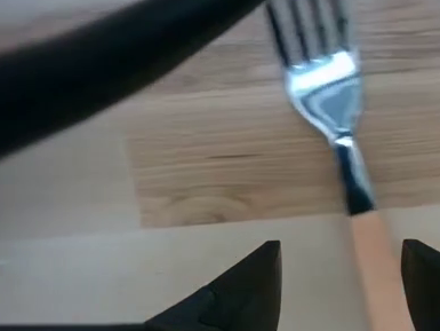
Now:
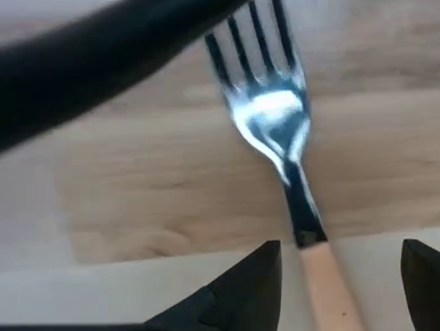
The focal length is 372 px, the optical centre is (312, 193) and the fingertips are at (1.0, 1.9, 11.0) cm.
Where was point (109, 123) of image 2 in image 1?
[176, 96]
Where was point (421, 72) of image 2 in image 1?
out of view
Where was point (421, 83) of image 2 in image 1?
out of view
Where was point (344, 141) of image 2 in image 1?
[394, 117]
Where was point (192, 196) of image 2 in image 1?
[250, 166]
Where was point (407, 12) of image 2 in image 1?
out of view
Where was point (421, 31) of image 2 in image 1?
out of view
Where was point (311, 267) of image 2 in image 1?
[361, 235]
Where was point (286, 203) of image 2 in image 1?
[337, 175]
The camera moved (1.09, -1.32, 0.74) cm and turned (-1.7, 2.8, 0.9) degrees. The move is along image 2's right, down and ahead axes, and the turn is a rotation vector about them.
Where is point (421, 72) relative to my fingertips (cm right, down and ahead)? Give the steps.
In image 1: out of view, so can't triangulate
Depth ≈ 11.4 cm
Right of the camera = (x - centre x) × depth / focal length = (421 - 312) × 11.4 / 372 = 3.3 cm
Down from the camera = (y - centre y) × depth / focal length = (72 - 193) × 11.4 / 372 = -3.7 cm
From the fingertips = (right, down, depth) - fingertips = (3.3, -3.7, 11.4) - (1.0, 1.9, 11.0) = (2.3, -5.6, 0.4) cm
Is that point where the fingertips would close? no
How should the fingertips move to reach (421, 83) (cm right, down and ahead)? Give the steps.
In image 1: out of view, so can't triangulate
Depth ≈ 11.5 cm
Right of the camera = (x - centre x) × depth / focal length = (421 - 312) × 11.5 / 372 = 3.4 cm
Down from the camera = (y - centre y) × depth / focal length = (83 - 193) × 11.5 / 372 = -3.4 cm
From the fingertips = (right, down, depth) - fingertips = (3.4, -3.4, 11.5) - (1.0, 1.9, 11.0) = (2.4, -5.3, 0.5) cm
Is that point where the fingertips would close? no
